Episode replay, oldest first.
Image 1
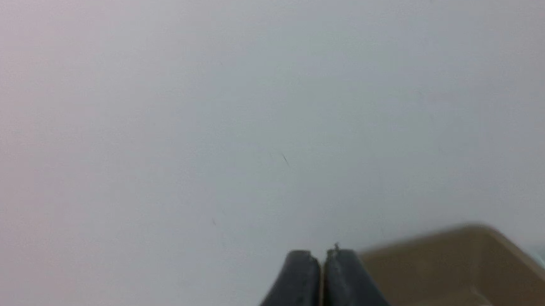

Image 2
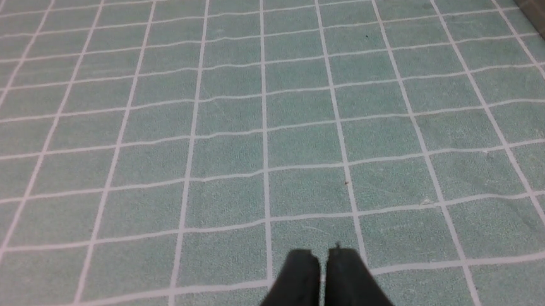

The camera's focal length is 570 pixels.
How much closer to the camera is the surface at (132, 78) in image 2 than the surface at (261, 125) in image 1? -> 25.2 centimeters
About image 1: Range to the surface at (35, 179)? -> approximately 63.9 centimeters
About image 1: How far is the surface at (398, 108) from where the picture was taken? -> approximately 71.3 centimeters
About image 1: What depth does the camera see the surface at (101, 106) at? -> approximately 61.9 centimeters
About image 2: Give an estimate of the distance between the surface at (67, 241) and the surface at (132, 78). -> approximately 15.2 centimeters
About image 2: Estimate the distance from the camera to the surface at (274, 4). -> approximately 49.1 centimeters
